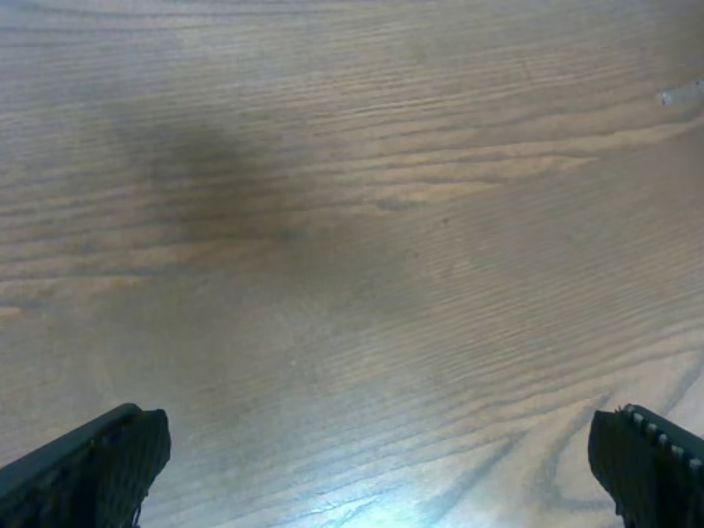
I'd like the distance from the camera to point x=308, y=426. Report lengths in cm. 30.8cm
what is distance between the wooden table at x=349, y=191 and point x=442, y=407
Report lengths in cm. 16.9cm
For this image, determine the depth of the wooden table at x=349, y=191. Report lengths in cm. 36.1cm
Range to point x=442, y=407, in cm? 32.4cm
